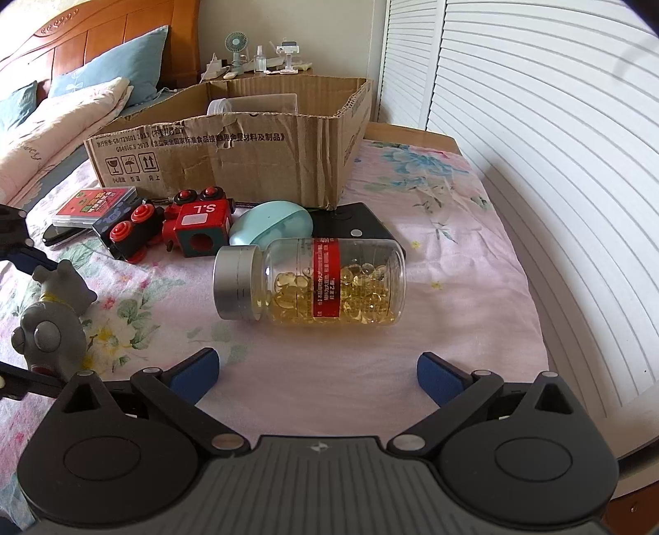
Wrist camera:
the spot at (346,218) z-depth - 218 millimeters.
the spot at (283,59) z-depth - 1056 millimeters.
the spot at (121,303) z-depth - 170 millimeters.
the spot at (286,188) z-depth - 215 millimeters.
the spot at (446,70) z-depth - 518 millimeters.
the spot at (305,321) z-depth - 142 millimeters.
